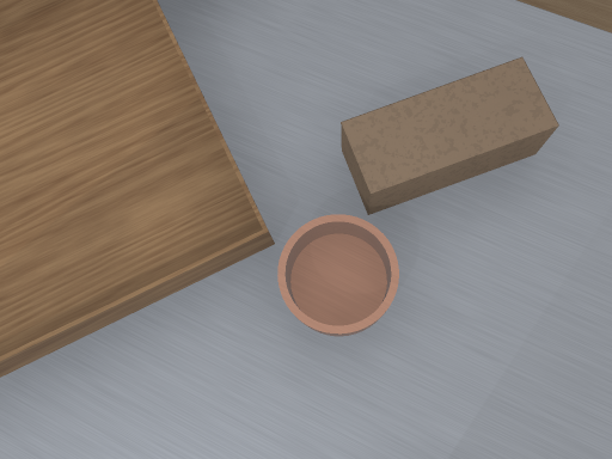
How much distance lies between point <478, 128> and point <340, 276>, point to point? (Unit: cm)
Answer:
10.0
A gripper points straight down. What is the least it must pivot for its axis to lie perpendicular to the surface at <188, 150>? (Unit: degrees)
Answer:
0
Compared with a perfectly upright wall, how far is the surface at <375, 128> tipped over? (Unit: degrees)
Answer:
90
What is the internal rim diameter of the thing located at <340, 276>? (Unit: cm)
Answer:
5.1
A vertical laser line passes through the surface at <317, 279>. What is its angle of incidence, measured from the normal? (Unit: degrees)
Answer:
0
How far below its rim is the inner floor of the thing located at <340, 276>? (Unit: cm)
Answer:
2.1
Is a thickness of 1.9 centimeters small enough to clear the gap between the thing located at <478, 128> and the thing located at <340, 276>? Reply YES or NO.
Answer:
NO
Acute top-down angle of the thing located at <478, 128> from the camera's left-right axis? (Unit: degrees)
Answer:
20
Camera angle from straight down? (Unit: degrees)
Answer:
16
